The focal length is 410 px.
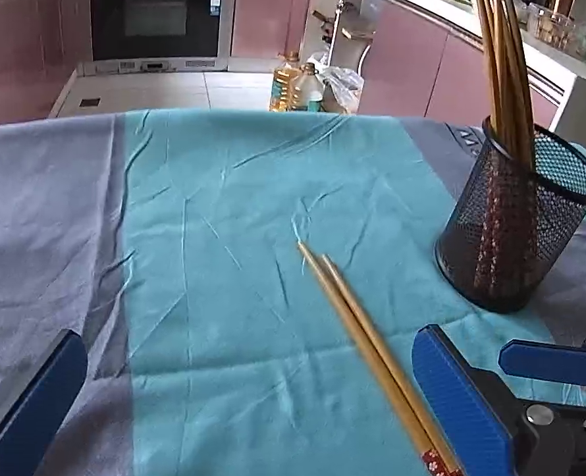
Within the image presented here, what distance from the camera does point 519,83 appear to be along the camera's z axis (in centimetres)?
20.8

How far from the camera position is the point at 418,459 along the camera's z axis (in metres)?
0.155

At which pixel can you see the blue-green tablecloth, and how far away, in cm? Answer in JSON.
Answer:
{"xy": [218, 219], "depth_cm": 24.6}

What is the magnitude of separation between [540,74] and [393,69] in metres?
0.624

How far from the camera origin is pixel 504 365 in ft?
0.544

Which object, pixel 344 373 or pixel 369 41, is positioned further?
pixel 369 41

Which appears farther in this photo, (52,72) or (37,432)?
(52,72)

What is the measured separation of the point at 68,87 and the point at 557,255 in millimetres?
2238

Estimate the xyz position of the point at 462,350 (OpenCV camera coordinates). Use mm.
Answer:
(94, 62, 203)

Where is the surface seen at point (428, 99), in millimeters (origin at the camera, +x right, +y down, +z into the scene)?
(379, -372, 1027)

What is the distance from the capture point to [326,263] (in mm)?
236

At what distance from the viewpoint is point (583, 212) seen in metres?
0.178

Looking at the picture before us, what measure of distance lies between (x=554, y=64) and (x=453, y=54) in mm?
336

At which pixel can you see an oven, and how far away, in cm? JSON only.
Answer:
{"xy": [159, 2], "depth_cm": 185.4}

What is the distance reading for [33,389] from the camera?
0.073 m

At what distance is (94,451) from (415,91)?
116.5cm

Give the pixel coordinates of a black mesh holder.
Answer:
(518, 226)

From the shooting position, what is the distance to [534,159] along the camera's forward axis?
21.6 centimetres

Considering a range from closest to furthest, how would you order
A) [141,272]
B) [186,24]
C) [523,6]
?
[141,272] < [523,6] < [186,24]

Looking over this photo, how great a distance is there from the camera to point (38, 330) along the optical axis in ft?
0.539
